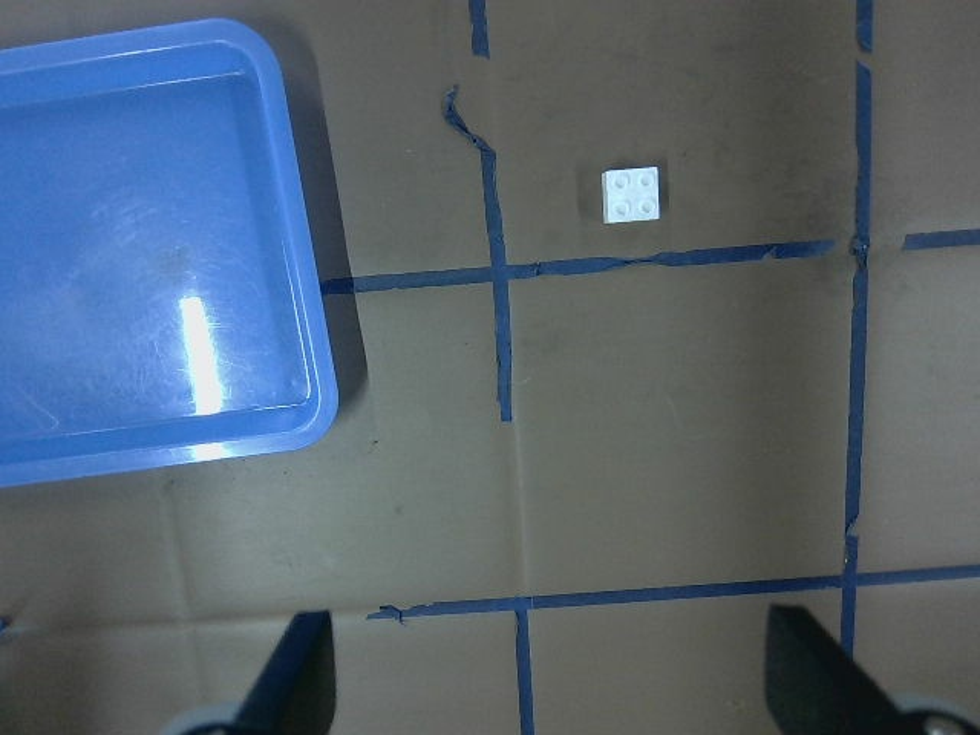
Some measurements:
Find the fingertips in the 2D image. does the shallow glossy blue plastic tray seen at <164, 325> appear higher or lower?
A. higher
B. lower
A

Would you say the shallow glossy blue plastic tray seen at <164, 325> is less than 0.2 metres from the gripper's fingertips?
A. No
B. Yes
A

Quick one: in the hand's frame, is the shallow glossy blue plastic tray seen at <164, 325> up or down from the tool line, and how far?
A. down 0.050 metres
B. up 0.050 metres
B

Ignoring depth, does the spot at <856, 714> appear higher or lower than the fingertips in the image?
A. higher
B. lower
B

